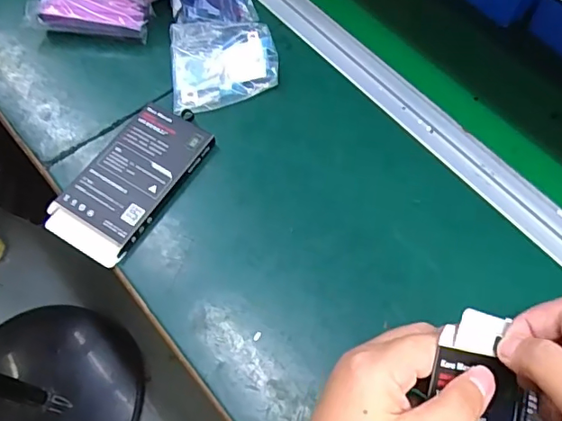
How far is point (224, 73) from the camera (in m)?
0.53
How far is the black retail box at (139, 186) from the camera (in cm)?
48.1
